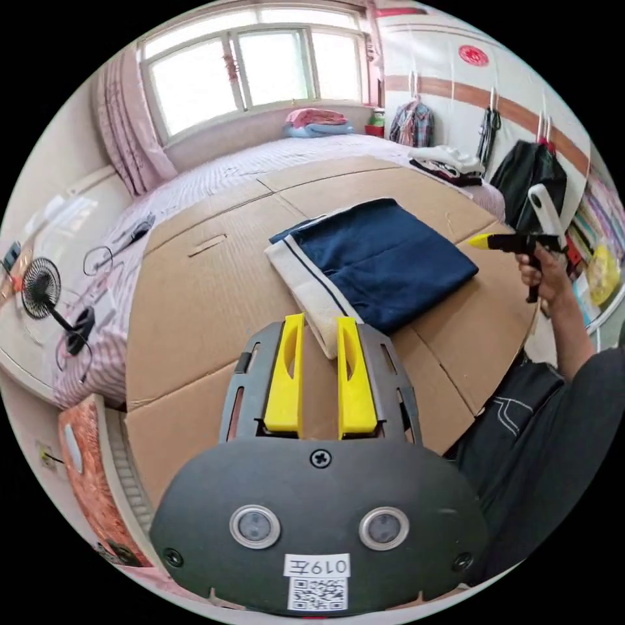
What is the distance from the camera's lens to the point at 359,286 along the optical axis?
261mm

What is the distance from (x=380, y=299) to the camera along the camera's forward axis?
25.2cm

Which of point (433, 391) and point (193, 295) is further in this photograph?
point (193, 295)

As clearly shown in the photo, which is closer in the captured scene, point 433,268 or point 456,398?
point 456,398

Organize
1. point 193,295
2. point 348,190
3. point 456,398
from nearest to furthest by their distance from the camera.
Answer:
1. point 456,398
2. point 193,295
3. point 348,190

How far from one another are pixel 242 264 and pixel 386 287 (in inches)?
11.27

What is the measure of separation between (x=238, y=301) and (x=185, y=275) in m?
0.195

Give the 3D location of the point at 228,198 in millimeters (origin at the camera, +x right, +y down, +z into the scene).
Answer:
(-342, -459, 582)

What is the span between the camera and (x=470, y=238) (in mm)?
374

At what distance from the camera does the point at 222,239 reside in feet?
1.396

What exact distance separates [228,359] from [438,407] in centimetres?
31.1

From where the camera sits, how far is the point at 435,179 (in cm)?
61.0

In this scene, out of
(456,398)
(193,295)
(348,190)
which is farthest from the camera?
(348,190)

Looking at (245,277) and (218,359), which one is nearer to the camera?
(218,359)

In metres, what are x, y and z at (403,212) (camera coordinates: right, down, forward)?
(0.222, -0.261, 0.387)

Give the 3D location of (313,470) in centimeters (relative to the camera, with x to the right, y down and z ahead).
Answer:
(-0.1, 4.5, 4.3)

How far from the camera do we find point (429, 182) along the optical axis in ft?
1.908

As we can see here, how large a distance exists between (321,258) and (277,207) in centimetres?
32.9

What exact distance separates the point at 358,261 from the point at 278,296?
147 millimetres

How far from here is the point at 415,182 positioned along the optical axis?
1.876 ft

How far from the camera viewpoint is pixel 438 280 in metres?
0.272

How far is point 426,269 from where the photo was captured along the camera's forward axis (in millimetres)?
286

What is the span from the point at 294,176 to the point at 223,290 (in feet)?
2.053
